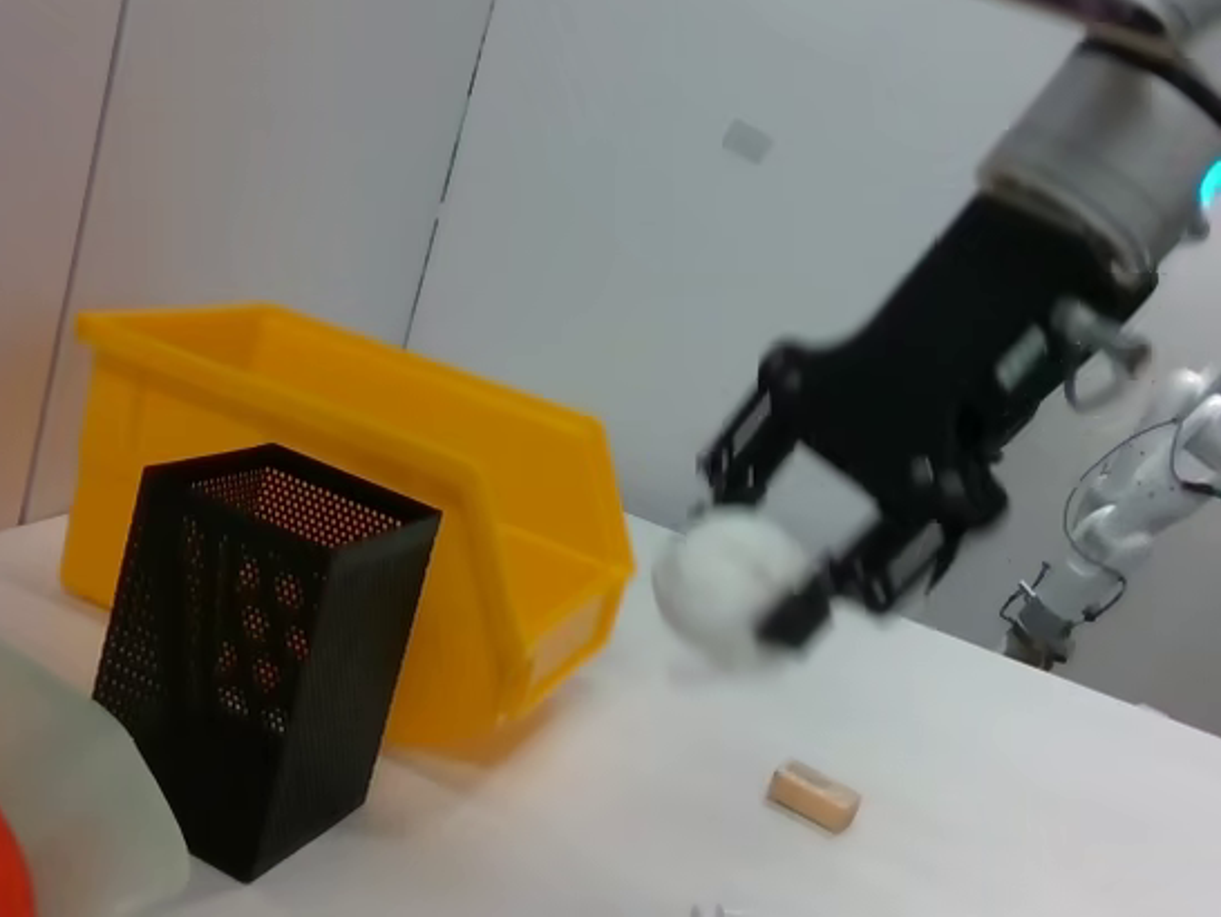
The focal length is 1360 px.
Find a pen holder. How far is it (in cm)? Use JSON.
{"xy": [271, 575], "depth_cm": 39.9}
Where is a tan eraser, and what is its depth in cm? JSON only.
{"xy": [808, 792], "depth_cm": 55.7}
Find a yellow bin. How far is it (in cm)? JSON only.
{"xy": [531, 571], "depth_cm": 61.1}
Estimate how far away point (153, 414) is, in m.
0.54
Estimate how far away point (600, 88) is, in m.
0.95
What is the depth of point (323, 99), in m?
0.78
